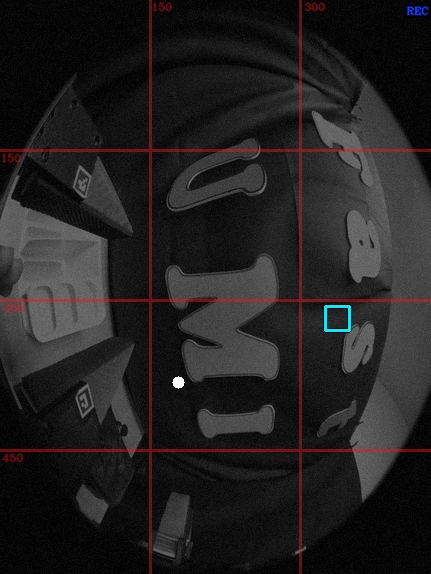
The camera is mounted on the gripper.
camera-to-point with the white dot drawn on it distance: 20.6 inches
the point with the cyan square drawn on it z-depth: 18.2 inches
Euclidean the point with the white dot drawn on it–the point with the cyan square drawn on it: 22.9 inches
